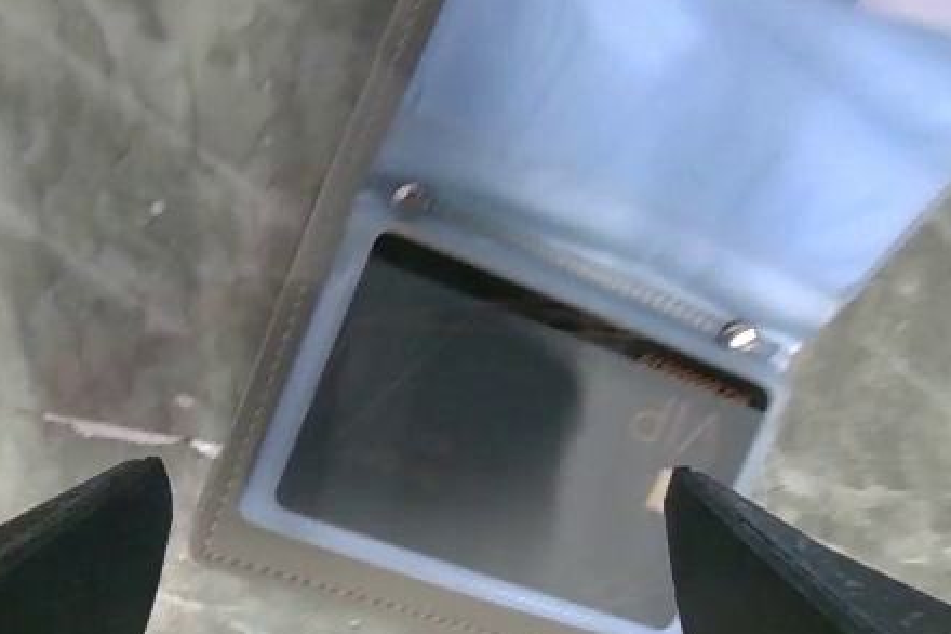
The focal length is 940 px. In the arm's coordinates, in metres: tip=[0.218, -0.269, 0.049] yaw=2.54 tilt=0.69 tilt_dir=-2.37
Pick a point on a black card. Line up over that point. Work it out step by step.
Black card: pixel (504, 425)
Where the gripper would land: (400, 445)
Offset right in the picture ≈ 0.020 m
Offset up in the picture ≈ 0.003 m
Picture right, in the arm's axes = (cos(yaw), sin(yaw)) = (cos(2.54), sin(2.54)) = (-0.824, 0.566)
Picture up, in the arm's axes = (-sin(yaw), cos(yaw)) = (-0.566, -0.824)
Move = offset right × picture right + offset up × picture up = 0.020 × (-0.824, 0.566) + 0.003 × (-0.566, -0.824) = (-0.018, 0.009) m
New position = tip + move = (0.218, -0.269) + (-0.018, 0.009) = (0.200, -0.260) m
Distance to move = √((-0.018)² + 0.009²) = 0.02012 m
Lined up already (within 0.02 m)? 0.02012 ≥ 0.02, so no
